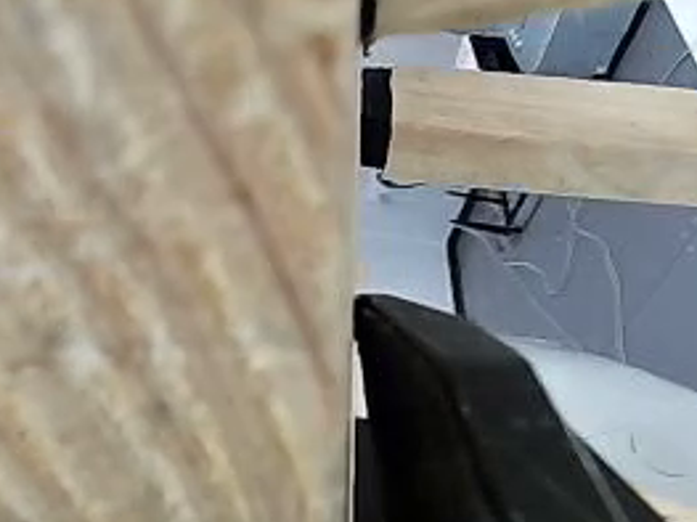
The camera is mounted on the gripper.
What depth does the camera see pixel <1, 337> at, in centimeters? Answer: ~5.2 centimeters
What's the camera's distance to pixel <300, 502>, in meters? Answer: ~0.058 meters
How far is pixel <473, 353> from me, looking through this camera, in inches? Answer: ~3.0 inches
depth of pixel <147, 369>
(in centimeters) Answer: ~5.4 centimeters
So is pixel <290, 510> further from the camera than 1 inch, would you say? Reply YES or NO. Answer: YES
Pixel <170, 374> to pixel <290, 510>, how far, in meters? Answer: ~0.013 meters
